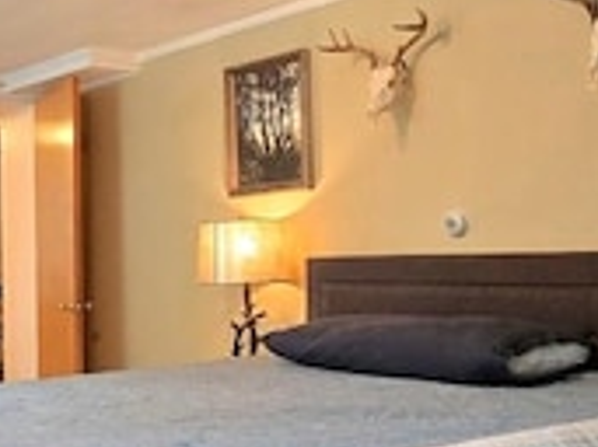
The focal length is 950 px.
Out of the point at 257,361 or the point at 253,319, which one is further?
the point at 253,319

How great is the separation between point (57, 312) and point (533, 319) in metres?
2.42

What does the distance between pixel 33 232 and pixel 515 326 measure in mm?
2811

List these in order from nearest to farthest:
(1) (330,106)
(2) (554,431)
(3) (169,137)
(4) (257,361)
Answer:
(2) (554,431) → (4) (257,361) → (1) (330,106) → (3) (169,137)

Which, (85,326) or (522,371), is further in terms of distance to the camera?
(85,326)

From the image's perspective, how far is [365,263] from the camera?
11.3 ft

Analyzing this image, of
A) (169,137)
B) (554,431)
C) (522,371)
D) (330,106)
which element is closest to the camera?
(554,431)

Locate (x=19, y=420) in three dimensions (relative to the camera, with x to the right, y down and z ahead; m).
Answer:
(-0.58, 0.41, 1.87)

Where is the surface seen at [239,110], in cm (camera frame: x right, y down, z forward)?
(-27, -47, 402)

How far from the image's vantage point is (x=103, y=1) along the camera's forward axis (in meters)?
3.58

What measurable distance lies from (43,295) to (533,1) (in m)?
2.65

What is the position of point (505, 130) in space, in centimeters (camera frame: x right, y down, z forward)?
(63, -29, 317)

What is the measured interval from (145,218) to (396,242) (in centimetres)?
149

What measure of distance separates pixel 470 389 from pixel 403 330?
0.36 metres

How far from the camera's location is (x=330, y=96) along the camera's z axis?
12.2 ft

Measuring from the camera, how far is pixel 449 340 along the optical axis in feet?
8.35

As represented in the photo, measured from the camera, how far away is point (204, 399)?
2188 mm

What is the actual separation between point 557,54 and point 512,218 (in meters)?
0.51

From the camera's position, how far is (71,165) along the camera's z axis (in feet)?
14.6

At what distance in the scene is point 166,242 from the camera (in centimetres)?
437

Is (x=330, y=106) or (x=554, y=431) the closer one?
(x=554, y=431)

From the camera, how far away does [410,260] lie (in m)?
3.31

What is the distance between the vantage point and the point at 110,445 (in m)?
1.64
